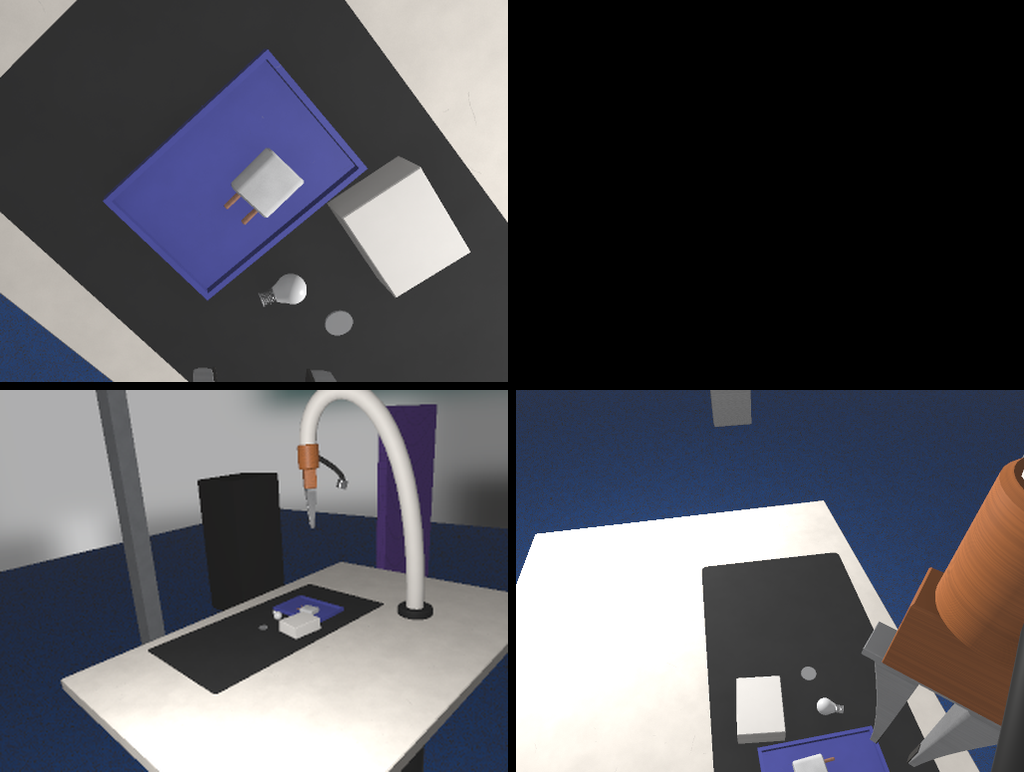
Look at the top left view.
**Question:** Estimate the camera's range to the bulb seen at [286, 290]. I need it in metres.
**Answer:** about 0.369 m

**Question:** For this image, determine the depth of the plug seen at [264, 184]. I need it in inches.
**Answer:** about 13.3 in

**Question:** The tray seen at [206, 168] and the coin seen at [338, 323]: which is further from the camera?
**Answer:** the coin

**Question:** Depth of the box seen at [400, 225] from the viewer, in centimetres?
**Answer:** about 35.7 cm

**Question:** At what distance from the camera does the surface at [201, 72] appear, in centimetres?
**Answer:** about 31.7 cm

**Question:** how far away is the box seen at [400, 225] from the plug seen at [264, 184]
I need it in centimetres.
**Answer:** about 10.3 cm

